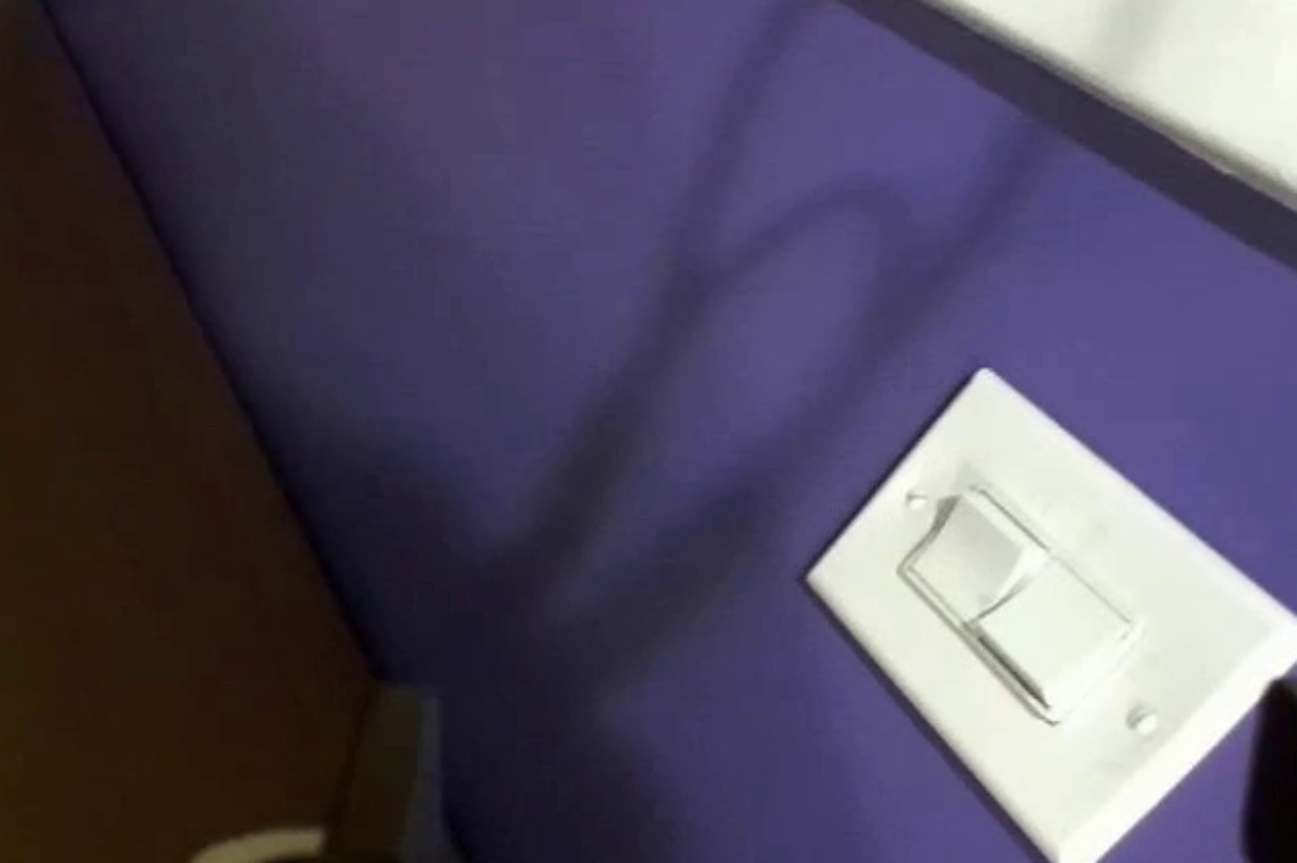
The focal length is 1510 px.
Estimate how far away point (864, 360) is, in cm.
45.4
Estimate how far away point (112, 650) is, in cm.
48.6
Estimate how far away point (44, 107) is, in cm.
92.7
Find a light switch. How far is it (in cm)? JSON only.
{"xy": [1018, 603], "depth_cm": 38.2}
